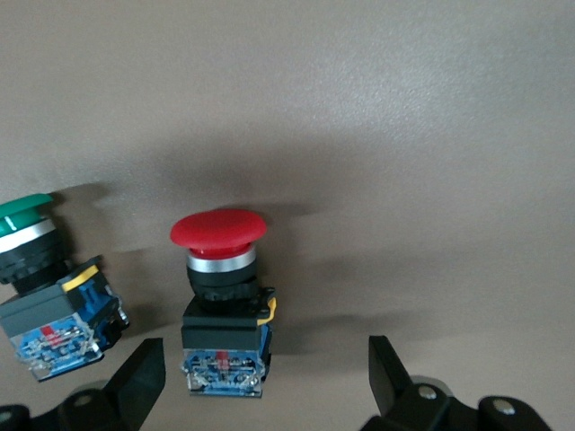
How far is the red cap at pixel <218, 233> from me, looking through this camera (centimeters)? 13.9 cm.
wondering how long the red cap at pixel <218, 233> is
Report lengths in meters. 0.038 m.
